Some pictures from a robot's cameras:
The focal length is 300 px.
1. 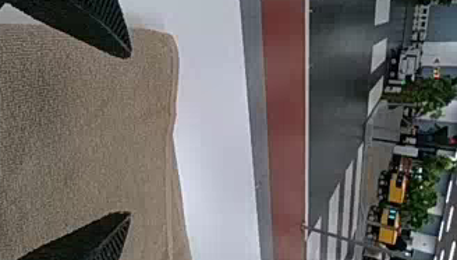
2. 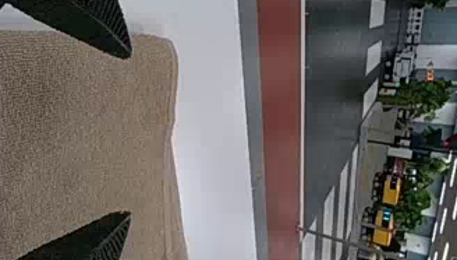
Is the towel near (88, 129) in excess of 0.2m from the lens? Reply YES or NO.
YES

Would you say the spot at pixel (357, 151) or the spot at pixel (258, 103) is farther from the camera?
the spot at pixel (357, 151)

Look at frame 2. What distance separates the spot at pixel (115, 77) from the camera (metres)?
approx. 0.28m

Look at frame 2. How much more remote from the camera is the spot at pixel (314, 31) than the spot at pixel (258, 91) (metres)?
approx. 0.67m

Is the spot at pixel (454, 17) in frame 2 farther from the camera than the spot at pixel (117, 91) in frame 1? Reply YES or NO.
YES

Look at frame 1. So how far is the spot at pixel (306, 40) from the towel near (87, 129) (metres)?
approx. 2.81m

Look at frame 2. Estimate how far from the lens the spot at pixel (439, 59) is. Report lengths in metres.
approx. 10.75m

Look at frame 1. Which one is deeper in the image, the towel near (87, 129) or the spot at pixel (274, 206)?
the spot at pixel (274, 206)

